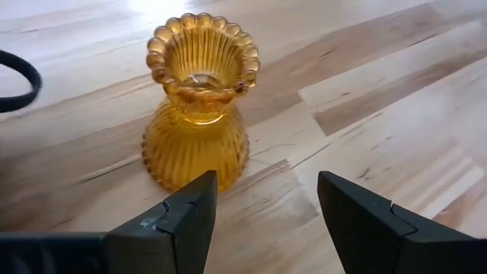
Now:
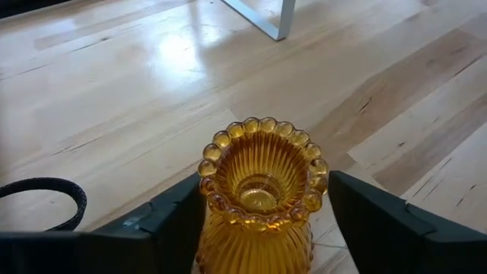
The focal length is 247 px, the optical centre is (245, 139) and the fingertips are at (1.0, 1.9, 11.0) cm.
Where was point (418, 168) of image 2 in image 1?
[351, 116]
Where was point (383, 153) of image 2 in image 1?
[328, 98]
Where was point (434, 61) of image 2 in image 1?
[397, 28]
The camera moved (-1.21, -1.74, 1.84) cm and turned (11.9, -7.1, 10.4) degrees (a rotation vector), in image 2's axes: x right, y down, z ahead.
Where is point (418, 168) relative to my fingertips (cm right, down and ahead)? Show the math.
Match in image 1: (351, 116)
Lens distortion: small
Corrected for the turn = (351, 116) rotated by (-11.9, 7.1, -10.4) degrees = (387, 145)
Disparity in x = 387 - 418 = -31 px
Pixels from centre = 387 - 245 = 142 px
Depth = (focal length * move right - pixels from centre * move ahead) / disparity = (247 * (-1.21) - 142 * 1.84) / (-31) = (-298.87 - 261.28) / (-31) = -560.15 / (-31) = 18.1 cm
Right of the camera = (x - centre x) * depth / focal length = (418 - 245) * 18.1 / 247 = 12.7 cm
Down from the camera = (y - centre y) * depth / focal length = (168 - 139) * 18.1 / 247 = 2.1 cm
From the fingertips = (right, down, depth) - fingertips = (12.7, 2.1, 18.1) - (1.0, 1.9, 11.0) = (11.7, 0.2, 7.1) cm
Is that point where the fingertips would close? no
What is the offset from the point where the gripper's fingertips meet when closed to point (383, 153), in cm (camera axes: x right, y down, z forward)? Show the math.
Match in image 1: (328, 98)
Lens distortion: small
Corrected for the turn = (328, 98) rotated by (-11.9, 7.1, -10.4) degrees = (357, 131)
Disparity in x = 357 - 383 = -26 px
Pixels from centre = 357 - 245 = 112 px
Depth = (focal length * move right - pixels from centre * move ahead) / disparity = (247 * (-1.21) - 112 * 1.84) / (-26) = (-298.87 - 206.08) / (-26) = -504.95 / (-26) = 19.4 cm
Right of the camera ≈ 11.0 cm
Down from the camera ≈ 1.1 cm
From the fingertips = (right, down, depth) - fingertips = (11.0, 1.1, 19.4) - (1.0, 1.9, 11.0) = (10.0, -0.8, 8.4) cm
Is that point where the fingertips would close? no
